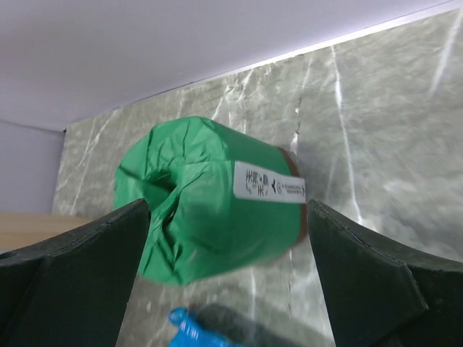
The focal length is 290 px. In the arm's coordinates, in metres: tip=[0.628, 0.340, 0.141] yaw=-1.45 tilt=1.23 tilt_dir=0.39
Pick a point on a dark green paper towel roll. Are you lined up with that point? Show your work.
Dark green paper towel roll: at (224, 194)
Where the gripper would land if it went straight down: (238, 209)
Offset right in the image: about -0.002 m
Offset up in the image: about 0.007 m
Image right, in the arm's axes = (cos(yaw), sin(yaw)) = (cos(-1.45), sin(-1.45)) = (0.121, -0.993)
Image up, in the arm's axes = (-sin(yaw), cos(yaw)) = (0.993, 0.121)
Move = offset right * image right + offset up * image up = -0.002 * (0.121, -0.993) + 0.007 * (0.993, 0.121) = (0.007, 0.003) m
Target = tip + move = (0.628, 0.340) + (0.007, 0.003) = (0.635, 0.343) m
Distance to move = sqrt(0.007^2 + 0.003^2) = 0.008 m
Lined up (within 0.02 m)? 0.008 < 0.02, so yes
